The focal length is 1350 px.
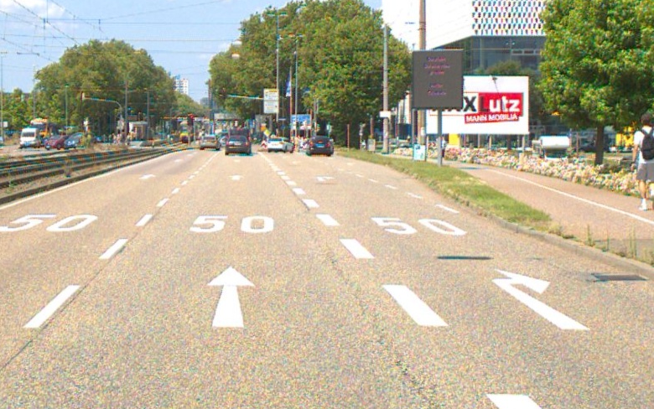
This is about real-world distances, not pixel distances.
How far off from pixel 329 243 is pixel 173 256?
3.02 m

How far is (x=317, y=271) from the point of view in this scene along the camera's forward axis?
1617cm

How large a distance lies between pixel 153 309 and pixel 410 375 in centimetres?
385

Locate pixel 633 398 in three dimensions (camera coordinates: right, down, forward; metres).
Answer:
(1.88, 1.13, 8.44)

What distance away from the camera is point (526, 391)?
866 cm

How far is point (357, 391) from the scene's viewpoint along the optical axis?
28.1ft

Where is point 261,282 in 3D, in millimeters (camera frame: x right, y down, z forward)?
(-714, 806, 14703)

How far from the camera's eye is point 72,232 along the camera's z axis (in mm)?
21610

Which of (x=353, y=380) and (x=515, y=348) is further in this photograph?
(x=515, y=348)

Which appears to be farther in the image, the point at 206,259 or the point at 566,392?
the point at 206,259

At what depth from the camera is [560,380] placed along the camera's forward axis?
29.7 feet

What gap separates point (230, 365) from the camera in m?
9.49

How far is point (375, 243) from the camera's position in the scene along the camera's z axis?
19.9 meters

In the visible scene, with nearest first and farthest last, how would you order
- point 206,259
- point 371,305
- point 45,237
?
1. point 371,305
2. point 206,259
3. point 45,237

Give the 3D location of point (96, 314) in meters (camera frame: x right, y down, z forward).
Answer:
(-2.06, 0.94, 12.12)

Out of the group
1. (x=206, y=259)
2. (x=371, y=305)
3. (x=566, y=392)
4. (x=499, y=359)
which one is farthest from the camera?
(x=206, y=259)

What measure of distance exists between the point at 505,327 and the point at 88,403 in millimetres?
4407

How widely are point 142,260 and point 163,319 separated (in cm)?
547

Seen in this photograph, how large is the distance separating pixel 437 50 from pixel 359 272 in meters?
50.3

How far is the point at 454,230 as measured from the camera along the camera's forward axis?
899 inches

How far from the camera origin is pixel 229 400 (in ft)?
27.0

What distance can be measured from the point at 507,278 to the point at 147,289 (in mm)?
4207

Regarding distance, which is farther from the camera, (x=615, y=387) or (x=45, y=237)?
(x=45, y=237)
